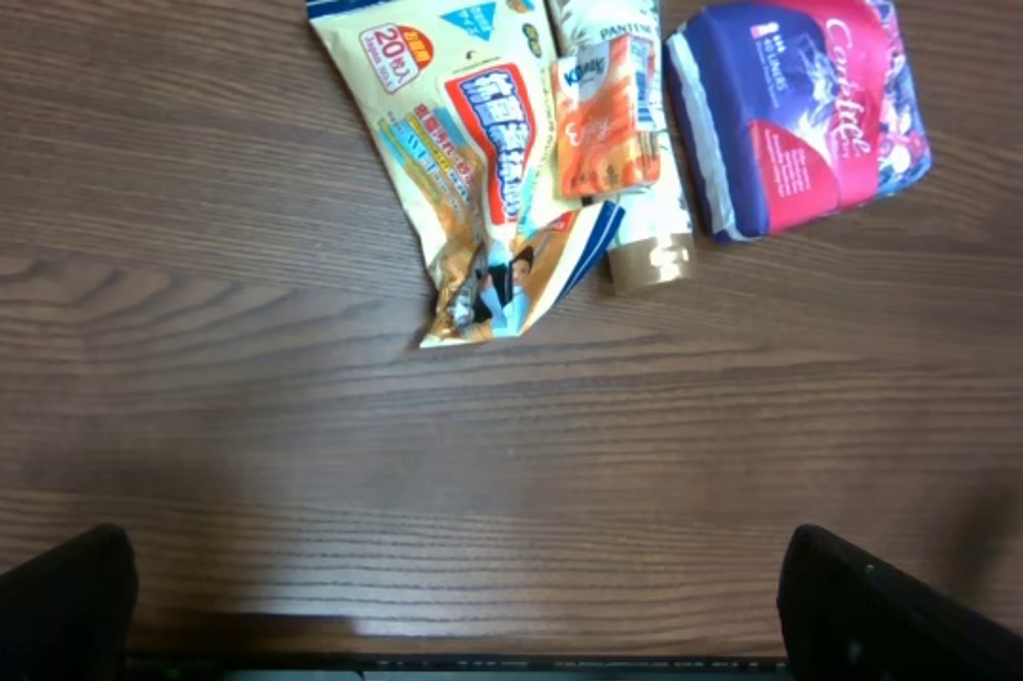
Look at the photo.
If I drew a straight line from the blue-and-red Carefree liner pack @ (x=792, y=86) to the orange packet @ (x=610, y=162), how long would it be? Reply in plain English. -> Roughly 11.8cm in a straight line.
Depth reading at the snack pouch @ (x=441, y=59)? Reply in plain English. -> Roughly 31.7cm from the viewpoint.
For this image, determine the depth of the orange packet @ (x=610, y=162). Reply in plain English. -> I'd say 31.9cm.
